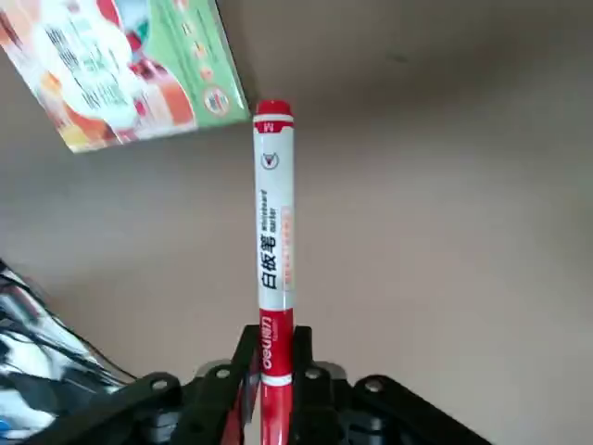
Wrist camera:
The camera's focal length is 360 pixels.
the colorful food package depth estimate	0.386 m
